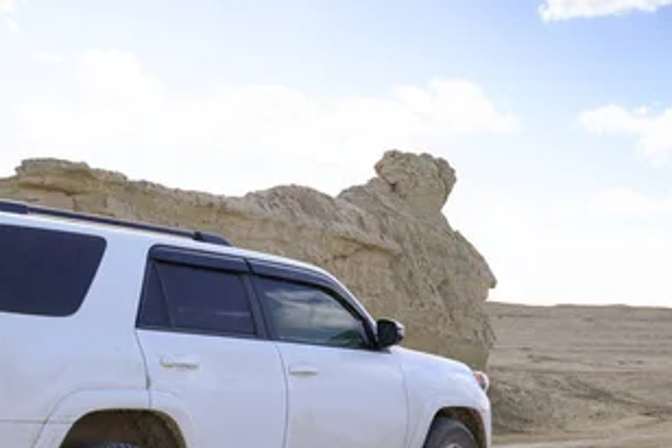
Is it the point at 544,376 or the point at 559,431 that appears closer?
the point at 559,431

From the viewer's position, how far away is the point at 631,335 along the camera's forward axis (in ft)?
159

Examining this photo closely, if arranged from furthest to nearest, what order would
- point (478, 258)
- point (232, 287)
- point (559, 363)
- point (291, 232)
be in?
point (559, 363), point (478, 258), point (291, 232), point (232, 287)

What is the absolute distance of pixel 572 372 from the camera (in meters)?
27.7

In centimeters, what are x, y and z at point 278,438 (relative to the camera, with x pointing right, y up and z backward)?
(-32, -118, -513)

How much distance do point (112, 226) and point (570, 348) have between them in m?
39.3

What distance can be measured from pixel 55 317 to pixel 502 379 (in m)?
18.5

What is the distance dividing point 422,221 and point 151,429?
55.1ft

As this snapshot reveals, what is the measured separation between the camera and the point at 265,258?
5.71 metres

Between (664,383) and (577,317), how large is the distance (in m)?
27.6

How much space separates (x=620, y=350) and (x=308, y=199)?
28.5 metres

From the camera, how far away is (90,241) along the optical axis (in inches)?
183

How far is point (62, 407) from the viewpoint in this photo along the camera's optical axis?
4.08 m

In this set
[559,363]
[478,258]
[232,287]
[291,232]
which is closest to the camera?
[232,287]

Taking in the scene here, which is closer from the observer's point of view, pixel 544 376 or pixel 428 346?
pixel 428 346

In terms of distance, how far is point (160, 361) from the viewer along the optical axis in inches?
181

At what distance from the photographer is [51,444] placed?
159 inches

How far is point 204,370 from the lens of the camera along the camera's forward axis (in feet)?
15.7

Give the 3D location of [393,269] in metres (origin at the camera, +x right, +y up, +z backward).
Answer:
(1.19, -0.96, -19.64)

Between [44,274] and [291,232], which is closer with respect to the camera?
[44,274]

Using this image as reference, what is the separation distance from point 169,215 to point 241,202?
166 centimetres

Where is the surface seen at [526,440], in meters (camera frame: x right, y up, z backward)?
(3.02, -3.43, -14.91)

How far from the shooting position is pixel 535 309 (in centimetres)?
5589
